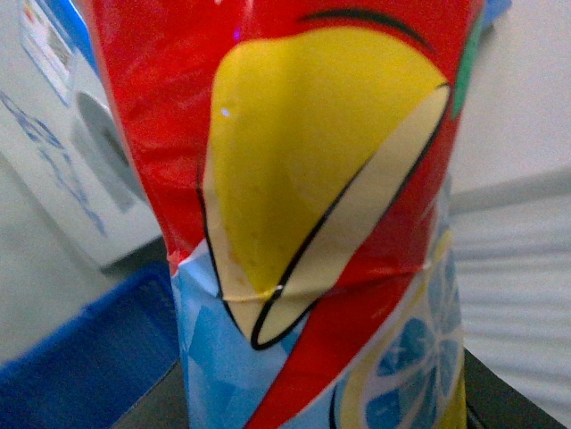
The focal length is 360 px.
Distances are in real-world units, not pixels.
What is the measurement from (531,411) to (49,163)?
22.08 inches

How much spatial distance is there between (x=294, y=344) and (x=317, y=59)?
0.169 ft

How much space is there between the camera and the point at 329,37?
63 mm

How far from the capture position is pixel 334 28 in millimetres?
63

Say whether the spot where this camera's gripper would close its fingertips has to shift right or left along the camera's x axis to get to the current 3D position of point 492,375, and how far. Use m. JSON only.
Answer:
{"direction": "right", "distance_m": 0.033}

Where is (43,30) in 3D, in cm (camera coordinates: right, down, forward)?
(-21.5, -16.7, 31.3)

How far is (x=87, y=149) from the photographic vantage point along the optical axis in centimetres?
37.8

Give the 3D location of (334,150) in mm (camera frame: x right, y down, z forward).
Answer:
(9, -12, 65)

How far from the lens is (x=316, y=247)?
2.64 inches

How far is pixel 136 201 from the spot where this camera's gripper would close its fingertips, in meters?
0.323

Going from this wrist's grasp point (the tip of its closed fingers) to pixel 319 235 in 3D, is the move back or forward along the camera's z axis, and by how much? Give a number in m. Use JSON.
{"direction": "back", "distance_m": 0.033}

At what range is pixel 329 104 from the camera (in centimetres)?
6.4

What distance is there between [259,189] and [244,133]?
0.40 inches

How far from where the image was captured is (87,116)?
0.341 metres

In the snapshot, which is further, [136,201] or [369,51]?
[136,201]

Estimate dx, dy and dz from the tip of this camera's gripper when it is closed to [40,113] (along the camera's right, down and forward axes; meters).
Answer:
(-0.292, -0.145, 0.307)

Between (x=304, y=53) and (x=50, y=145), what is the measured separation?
48.1 centimetres

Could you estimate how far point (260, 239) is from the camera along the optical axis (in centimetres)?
6.6

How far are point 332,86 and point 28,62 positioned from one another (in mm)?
427

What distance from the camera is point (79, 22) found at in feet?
0.905

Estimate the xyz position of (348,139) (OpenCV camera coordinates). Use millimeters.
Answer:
(11, -14, 65)

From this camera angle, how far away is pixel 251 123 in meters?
0.063
